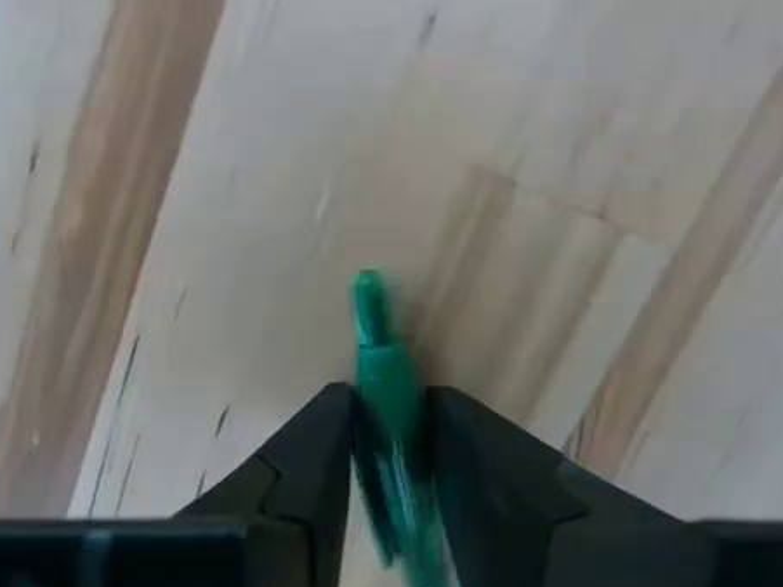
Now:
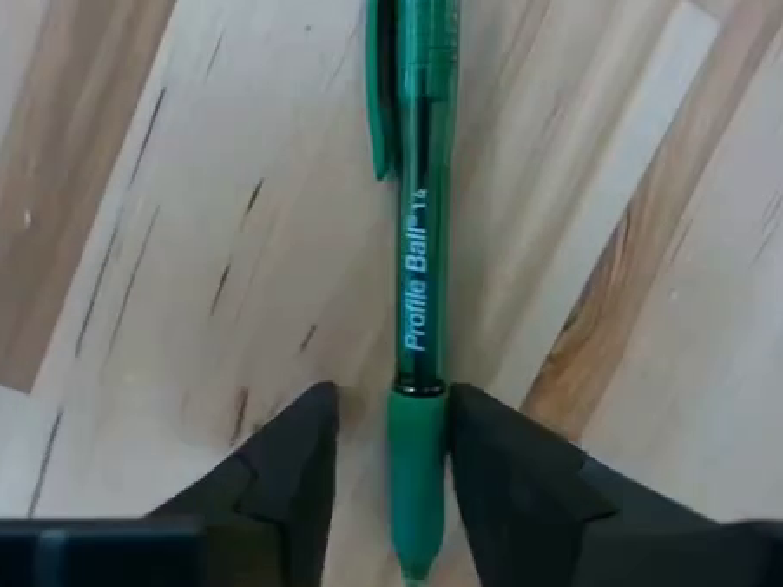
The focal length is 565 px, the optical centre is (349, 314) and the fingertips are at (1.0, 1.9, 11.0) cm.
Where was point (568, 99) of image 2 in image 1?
[513, 332]
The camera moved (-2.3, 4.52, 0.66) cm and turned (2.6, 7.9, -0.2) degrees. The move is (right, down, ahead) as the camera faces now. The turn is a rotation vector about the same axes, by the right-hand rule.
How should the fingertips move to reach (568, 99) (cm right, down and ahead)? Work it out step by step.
Same point in image 1: (513, 332)
Lens distortion: small
With the camera's turn undone = (513, 332) rotated by (-2.6, -7.9, 0.2) degrees = (431, 357)
Shift in y = 357 - 99 = 258 px
Pixels from centre = 357 - 314 = 43 px
Depth = (focal length * move down - pixels from centre * move ahead) / shift = (565 * 4.52 - 43 * 0.66) / 258 = (2553.8 - 28.38) / 258 = 2525.42 / 258 = 9.8 cm
Right of the camera = (x - centre x) * depth / focal length = (568 - 349) * 9.8 / 565 = 3.8 cm
Down from the camera = (y - centre y) * depth / focal length = (99 - 314) * 9.8 / 565 = -3.7 cm
Offset = (right, down, depth) - fingertips = (3.8, -3.7, 9.8) - (1.0, 1.9, 11.0) = (2.8, -5.6, -1.2) cm
Would the fingertips close on that exact spot? no
